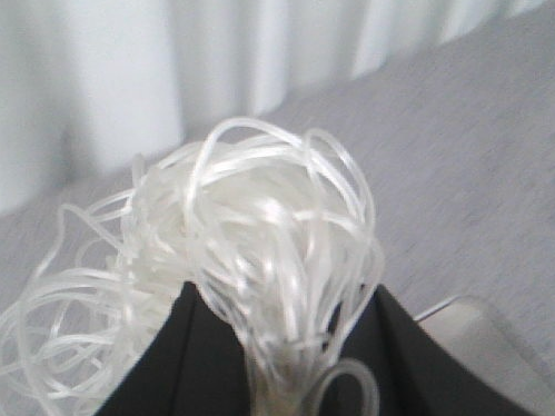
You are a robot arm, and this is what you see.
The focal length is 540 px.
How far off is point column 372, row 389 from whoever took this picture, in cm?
8.4
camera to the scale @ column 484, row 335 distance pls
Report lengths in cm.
40.6
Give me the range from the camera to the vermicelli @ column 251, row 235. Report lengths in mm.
113
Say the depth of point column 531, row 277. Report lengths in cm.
44.4
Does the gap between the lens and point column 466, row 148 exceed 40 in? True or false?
false
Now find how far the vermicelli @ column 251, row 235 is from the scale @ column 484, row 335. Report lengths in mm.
345
